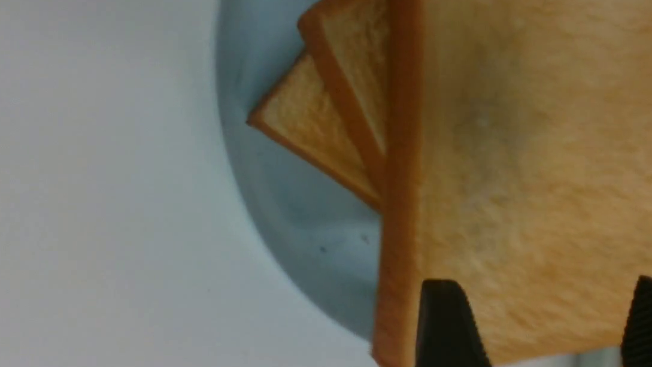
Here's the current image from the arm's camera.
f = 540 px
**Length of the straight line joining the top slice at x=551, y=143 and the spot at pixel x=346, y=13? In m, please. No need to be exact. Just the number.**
0.07

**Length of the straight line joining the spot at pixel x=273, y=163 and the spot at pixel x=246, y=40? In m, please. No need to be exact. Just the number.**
0.04

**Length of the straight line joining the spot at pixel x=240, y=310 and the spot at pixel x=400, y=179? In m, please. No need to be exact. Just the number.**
0.07

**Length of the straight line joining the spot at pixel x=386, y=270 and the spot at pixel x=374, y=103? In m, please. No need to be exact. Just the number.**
0.05

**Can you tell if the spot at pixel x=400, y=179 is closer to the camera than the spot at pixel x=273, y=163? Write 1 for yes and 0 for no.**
1

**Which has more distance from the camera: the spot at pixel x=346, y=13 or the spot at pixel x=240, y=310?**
spot at pixel x=240, y=310

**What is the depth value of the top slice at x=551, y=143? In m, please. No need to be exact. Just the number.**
0.16

